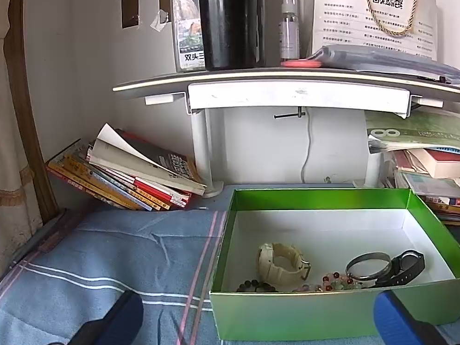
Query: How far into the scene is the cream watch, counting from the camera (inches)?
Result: 12.7 in.
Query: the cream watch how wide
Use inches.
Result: 2.6 in.
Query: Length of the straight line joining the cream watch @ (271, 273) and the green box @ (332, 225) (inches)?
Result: 6.0 in.
